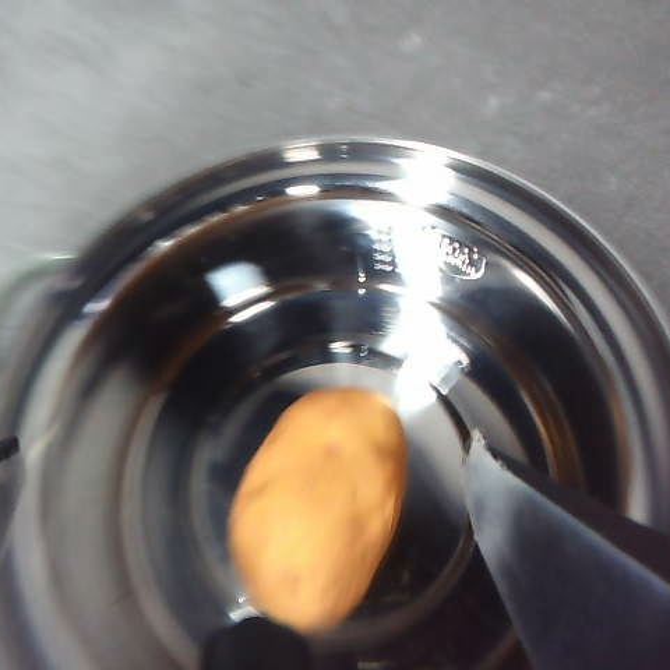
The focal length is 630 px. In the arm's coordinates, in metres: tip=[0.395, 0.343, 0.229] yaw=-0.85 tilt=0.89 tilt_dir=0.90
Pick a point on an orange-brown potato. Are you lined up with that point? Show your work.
Orange-brown potato: pixel (321, 507)
Spot straight below the gripper: (303, 544)
Offset right in the picture ≈ 0.007 m
Offset up in the picture ≈ 0.012 m
Picture right, in the arm's axes = (cos(yaw), sin(yaw)) = (cos(-0.85), sin(-0.85)) = (0.660, -0.751)
Picture up, in the arm's axes = (-sin(yaw), cos(yaw)) = (0.751, 0.660)
Move = offset right × picture right + offset up × picture up = 0.007 × (0.660, -0.751) + 0.012 × (0.751, 0.660) = (0.014, 0.003) m
Target = tip + move = (0.395, 0.343) + (0.014, 0.003) = (0.409, 0.346) m
Length of the move = √(0.014² + 0.003²) = 0.014 m
Lined up (within 0.02 m)? 0.014 < 0.02, so yes
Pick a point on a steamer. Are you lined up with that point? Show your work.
Steamer: pixel (570, 293)
Spot straight below the gripper: (303, 544)
Offset right in the picture ≈ 0.093 m
Offset up in the picture ≈ 0.070 m
Picture right, in the arm's axes = (cos(yaw), sin(yaw)) = (cos(-0.85), sin(-0.85)) = (0.660, -0.751)
Picture up, in the arm's axes = (-sin(yaw), cos(yaw)) = (0.751, 0.660)
Move = offset right × picture right + offset up × picture up = 0.093 × (0.660, -0.751) + 0.070 × (0.751, 0.660) = (0.114, -0.024) m
Target = tip + move = (0.395, 0.343) + (0.114, -0.024) = (0.509, 0.319) m
Length of the move = √(0.114² + (-0.024)²) = 0.116 m
Lined up (within 0.02 m)? 0.116 ≥ 0.02, so no
